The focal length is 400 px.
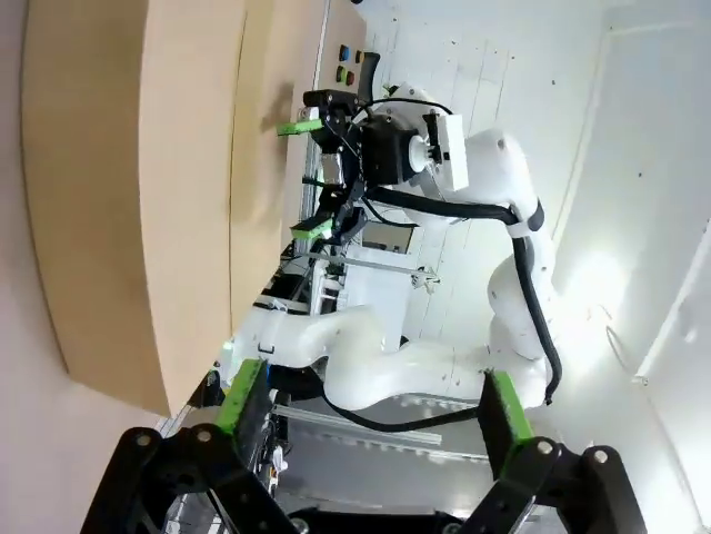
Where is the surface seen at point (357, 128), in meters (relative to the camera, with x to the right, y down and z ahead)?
(0.001, -0.149, 0.399)

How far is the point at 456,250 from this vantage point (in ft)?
11.367

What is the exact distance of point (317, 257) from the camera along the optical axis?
76.78 inches

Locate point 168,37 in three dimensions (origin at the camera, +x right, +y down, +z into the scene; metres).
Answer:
(-0.091, -0.114, 0.158)

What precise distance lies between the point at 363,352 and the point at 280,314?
185mm

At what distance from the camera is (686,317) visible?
1.531 m

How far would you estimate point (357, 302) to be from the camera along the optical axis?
2035mm

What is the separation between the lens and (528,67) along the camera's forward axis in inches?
106.31

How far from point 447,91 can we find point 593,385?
2.397 m

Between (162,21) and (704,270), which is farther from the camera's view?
(704,270)

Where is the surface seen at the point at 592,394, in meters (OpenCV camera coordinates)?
(1.543, 0.792, 2.232)

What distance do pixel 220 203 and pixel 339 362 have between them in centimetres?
53.6

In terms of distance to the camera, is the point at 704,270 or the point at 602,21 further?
the point at 602,21

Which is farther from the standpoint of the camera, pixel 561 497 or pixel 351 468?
pixel 351 468

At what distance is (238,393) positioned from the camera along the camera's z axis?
0.117 m

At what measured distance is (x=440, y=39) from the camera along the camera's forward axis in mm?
2710

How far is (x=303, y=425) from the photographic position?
3164mm

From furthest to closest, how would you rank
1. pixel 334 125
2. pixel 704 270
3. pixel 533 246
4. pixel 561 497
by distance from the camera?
pixel 704 270 → pixel 533 246 → pixel 334 125 → pixel 561 497

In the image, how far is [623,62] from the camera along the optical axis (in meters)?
2.269

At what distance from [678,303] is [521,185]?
5.991 ft

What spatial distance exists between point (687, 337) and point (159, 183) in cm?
221.3

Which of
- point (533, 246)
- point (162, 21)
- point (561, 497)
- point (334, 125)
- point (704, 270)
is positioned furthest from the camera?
point (704, 270)

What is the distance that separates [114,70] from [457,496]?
3.376 meters
